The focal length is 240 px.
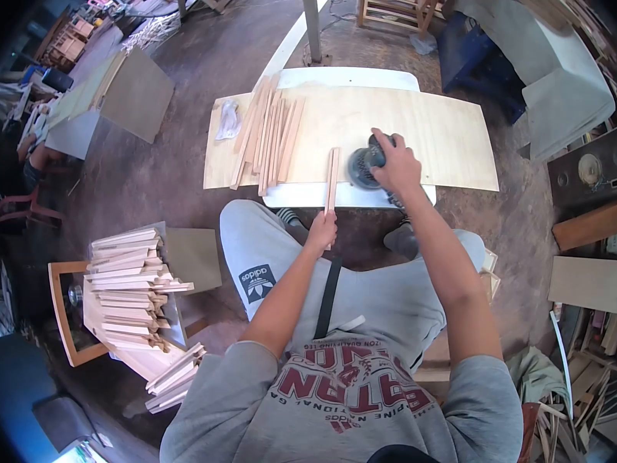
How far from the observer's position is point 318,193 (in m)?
0.65

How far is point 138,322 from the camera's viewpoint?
1.809 feet

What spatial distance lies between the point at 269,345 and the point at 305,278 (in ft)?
0.55

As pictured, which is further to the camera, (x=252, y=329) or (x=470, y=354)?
(x=252, y=329)

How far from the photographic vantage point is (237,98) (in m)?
0.69

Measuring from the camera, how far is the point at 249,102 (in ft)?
2.24

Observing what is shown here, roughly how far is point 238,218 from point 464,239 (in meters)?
0.57

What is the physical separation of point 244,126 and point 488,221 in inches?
49.59

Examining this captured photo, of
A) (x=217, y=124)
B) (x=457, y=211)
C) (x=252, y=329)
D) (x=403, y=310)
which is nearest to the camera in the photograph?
(x=252, y=329)

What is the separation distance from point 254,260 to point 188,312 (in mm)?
855

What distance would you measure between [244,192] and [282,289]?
820 mm

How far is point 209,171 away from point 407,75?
746mm

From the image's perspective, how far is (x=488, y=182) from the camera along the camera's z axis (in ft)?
1.98

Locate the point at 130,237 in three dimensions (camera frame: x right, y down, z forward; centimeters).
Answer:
(-59.3, 1.2, 62.7)

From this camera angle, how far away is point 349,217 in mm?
1062

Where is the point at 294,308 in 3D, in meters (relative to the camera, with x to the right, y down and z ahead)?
(-0.028, 0.150, 0.449)

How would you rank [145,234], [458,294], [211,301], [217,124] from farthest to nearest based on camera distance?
[211,301], [217,124], [145,234], [458,294]

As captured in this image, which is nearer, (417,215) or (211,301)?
(417,215)

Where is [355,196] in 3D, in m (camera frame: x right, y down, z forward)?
(0.128, -0.097, 0.632)

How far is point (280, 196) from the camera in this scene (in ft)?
2.12

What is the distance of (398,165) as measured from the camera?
433 mm

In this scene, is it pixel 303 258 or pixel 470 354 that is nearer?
pixel 470 354

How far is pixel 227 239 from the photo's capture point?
556 mm
